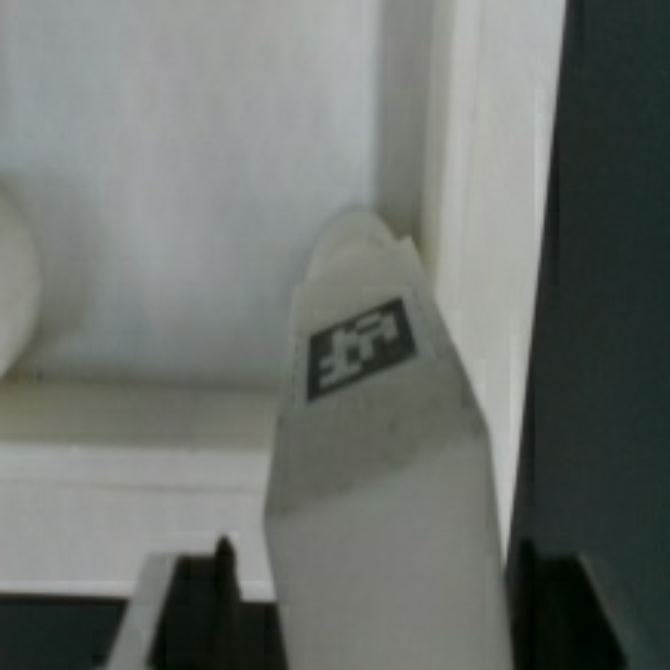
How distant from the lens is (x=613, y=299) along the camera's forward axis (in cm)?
16.3

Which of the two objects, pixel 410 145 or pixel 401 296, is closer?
pixel 401 296

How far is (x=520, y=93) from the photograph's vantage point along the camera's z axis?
0.122 m

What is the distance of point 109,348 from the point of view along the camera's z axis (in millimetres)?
158

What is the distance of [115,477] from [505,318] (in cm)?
11.2

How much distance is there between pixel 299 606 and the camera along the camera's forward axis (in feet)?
0.225

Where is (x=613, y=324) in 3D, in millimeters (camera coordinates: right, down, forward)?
(95, -2, 165)

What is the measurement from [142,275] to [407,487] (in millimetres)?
115

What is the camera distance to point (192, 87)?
0.474 feet

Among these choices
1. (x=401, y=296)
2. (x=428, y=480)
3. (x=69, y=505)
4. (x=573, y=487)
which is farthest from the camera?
(x=573, y=487)

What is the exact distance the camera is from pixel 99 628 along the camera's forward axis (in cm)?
17.8

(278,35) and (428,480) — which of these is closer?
(428,480)

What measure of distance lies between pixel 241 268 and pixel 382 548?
0.324ft

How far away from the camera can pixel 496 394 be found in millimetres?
137

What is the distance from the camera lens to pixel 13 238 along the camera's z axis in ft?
0.475

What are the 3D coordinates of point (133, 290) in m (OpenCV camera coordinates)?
(-0.064, -0.008, 0.155)

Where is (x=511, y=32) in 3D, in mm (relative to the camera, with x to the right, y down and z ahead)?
(44, -42, 119)

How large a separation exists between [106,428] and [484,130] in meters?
0.116

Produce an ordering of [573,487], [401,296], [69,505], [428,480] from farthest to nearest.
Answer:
[573,487] → [69,505] → [401,296] → [428,480]

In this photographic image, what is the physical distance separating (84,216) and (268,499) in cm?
11.1

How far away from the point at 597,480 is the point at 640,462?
0.016 m

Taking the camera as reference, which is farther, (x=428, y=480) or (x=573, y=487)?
(x=573, y=487)

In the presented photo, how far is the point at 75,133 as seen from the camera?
146mm
